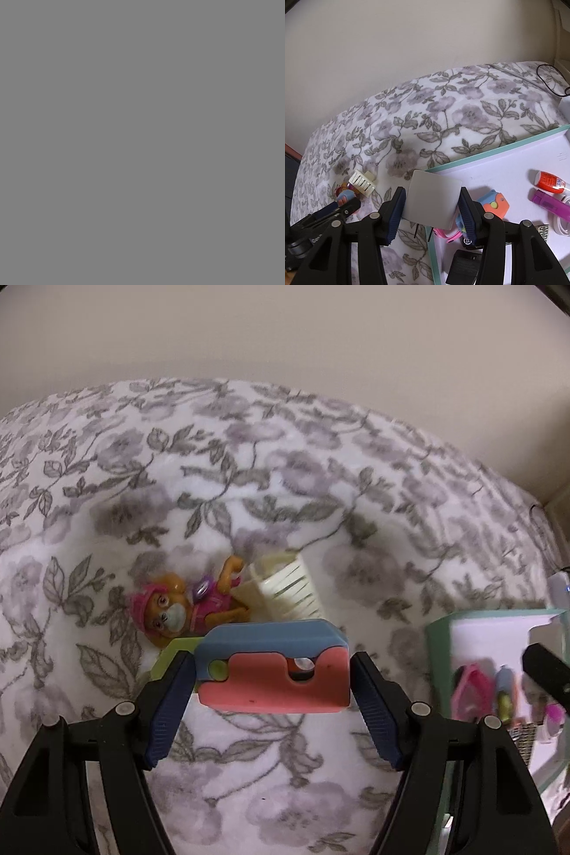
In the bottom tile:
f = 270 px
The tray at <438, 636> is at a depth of 0.187 m.
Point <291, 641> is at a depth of 0.109 m.
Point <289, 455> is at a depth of 0.269 m.
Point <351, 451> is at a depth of 0.291 m.
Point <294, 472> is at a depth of 0.246 m.
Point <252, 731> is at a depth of 0.153 m.
